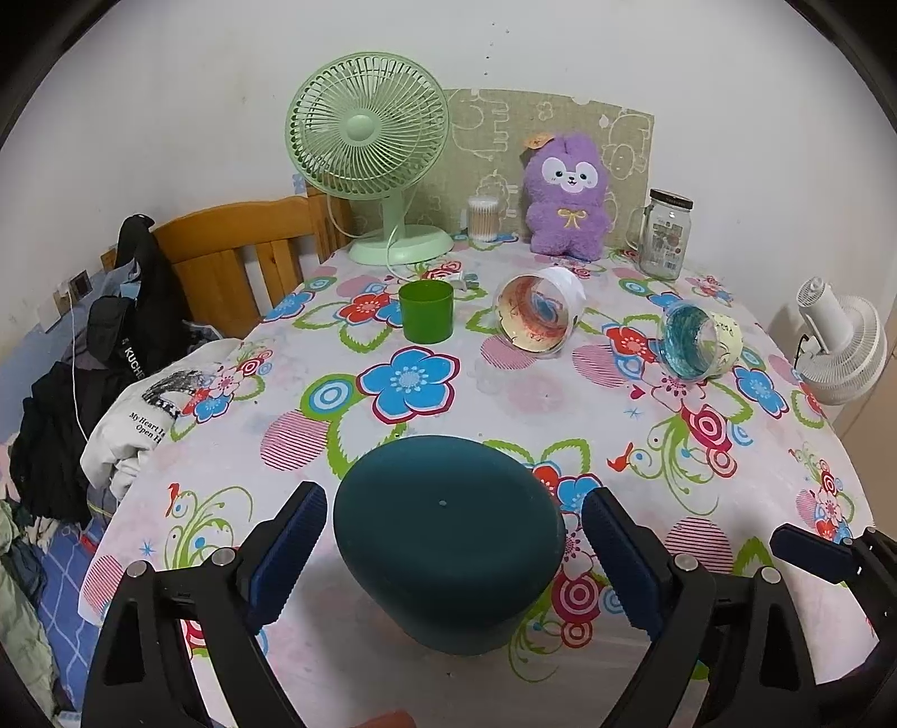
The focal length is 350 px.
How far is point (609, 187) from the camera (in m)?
0.50
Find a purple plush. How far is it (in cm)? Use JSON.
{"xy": [565, 178], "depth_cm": 43.8}
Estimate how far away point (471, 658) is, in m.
0.13
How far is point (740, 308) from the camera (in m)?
0.40
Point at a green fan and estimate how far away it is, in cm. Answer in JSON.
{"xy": [369, 120], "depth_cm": 30.9}
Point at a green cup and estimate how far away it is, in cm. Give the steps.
Location: (428, 314)
Opposite edges: (401, 311), (453, 311)
Size in pixels = 453 - 401 = 52 px
True size ~ 4.8 cm
Distance from the camera = focal length * true size / size in pixels = 350 * 4.8 / 52 = 32.3 cm
